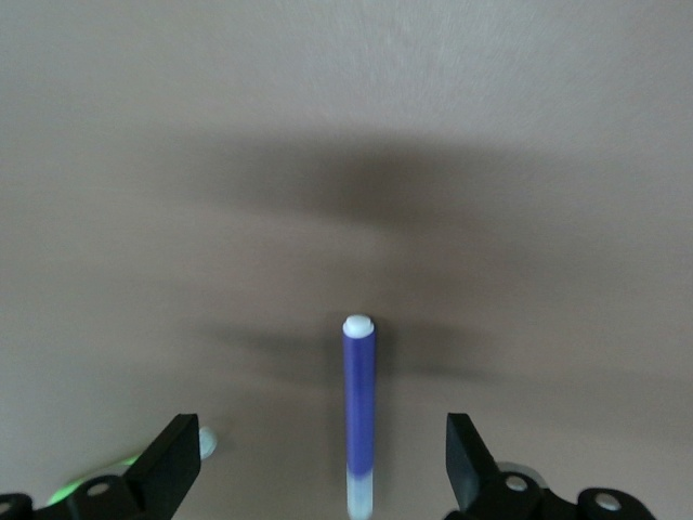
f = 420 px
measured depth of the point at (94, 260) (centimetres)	21.2
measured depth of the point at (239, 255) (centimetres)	20.1
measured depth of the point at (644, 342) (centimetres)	19.4
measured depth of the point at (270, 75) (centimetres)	16.8
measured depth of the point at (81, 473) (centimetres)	27.6
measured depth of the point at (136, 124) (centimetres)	18.3
